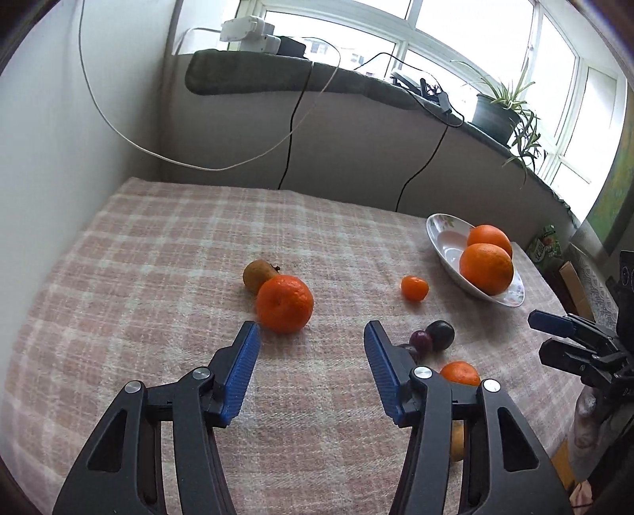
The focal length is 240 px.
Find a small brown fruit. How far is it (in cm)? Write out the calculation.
Pixel: (258, 270)
Edges: (245, 285), (269, 263)
Size in pixels = √((269 − 245)² + (285 − 263)²) = 33 px
Real size ≈ 2.6 cm
Depth = focal length × real size / size in pixels = 240 × 2.6 / 33 = 18.9 cm
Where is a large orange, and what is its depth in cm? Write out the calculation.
Pixel: (285, 301)
Edges: (271, 329), (297, 278)
Size in pixels = √((297 − 271)² + (329 − 278)²) = 57 px
Real size ≈ 4.0 cm
Depth = focal length × real size / size in pixels = 240 × 4.0 / 57 = 16.8 cm
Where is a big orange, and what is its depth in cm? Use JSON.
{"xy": [483, 233], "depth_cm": 27.6}
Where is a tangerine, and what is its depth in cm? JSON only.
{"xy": [463, 372], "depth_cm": 13.9}
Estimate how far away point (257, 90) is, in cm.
32.3
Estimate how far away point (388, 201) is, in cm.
49.4
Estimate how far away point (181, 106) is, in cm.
32.0
